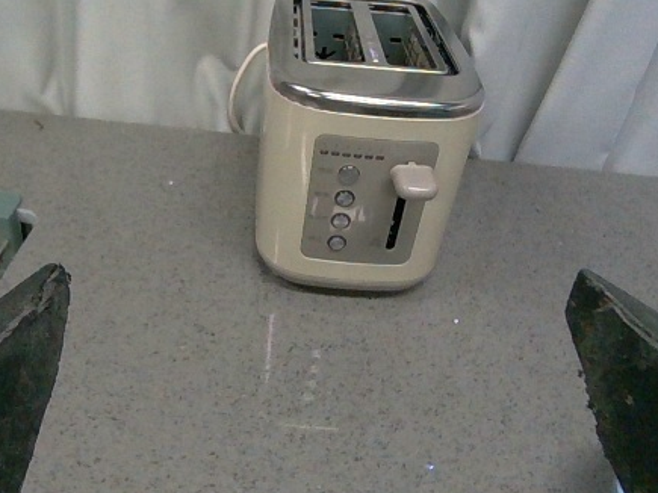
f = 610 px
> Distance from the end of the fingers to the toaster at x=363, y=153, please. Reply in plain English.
Measured from the fingertips, the toaster at x=363, y=153 is 314 mm away.
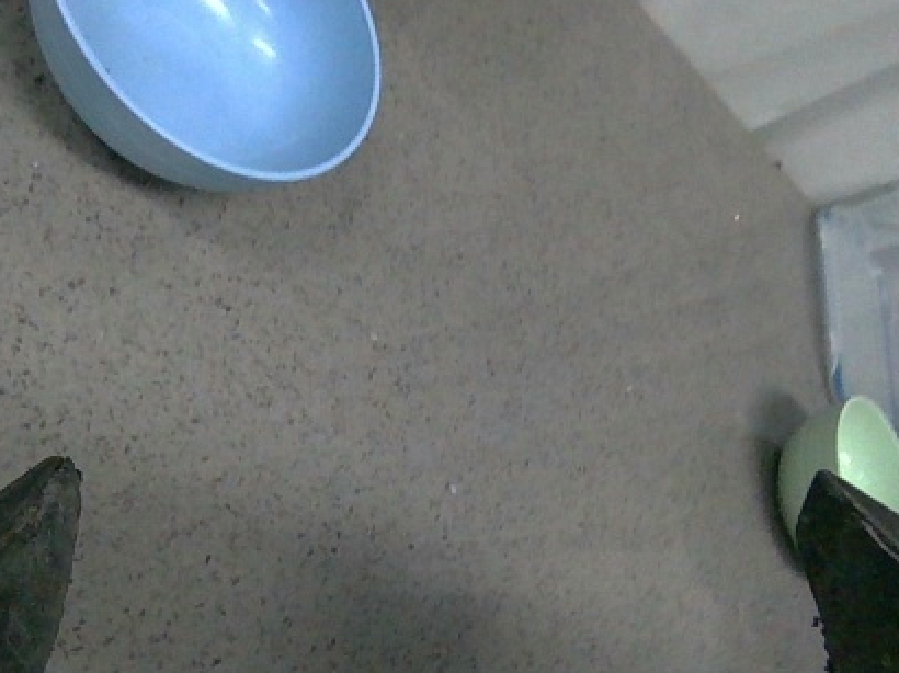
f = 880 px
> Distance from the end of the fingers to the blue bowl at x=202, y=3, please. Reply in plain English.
Measured from the fingertips, the blue bowl at x=202, y=3 is 300 mm away.
